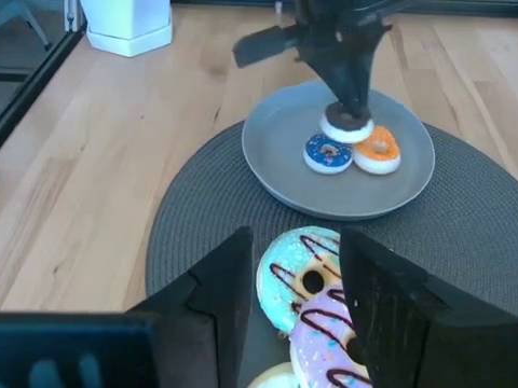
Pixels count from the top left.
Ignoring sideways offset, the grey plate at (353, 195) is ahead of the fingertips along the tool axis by 22 centimetres.
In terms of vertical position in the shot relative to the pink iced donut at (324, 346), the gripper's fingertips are further up.
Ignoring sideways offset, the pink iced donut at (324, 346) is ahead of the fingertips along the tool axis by 6 centimetres.
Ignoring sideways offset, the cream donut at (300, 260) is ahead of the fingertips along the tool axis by 12 centimetres.
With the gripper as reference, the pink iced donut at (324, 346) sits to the right.
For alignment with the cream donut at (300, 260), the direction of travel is right.
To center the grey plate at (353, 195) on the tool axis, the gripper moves 7 centimetres to the right and 6 centimetres down.
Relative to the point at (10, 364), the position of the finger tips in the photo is higher.
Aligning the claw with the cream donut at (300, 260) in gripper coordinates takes 1 centimetre to the right and 7 centimetres down.
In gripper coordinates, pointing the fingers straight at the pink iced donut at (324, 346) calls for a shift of 2 centimetres to the right and 9 centimetres down.
